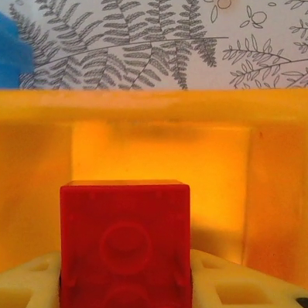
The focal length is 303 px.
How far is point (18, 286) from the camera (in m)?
0.07
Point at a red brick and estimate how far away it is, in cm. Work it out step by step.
Pixel: (125, 255)
Opposite edges: (61, 259), (189, 259)
Size in pixels = 189 - 61 = 128 px
Physical size ≈ 3.2 cm
Depth = focal length × physical size / size in pixels = 303 × 3.2 / 128 = 7.6 cm
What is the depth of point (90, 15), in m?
0.17
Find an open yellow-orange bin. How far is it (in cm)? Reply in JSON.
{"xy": [288, 120], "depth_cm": 8.5}
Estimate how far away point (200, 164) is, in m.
0.16
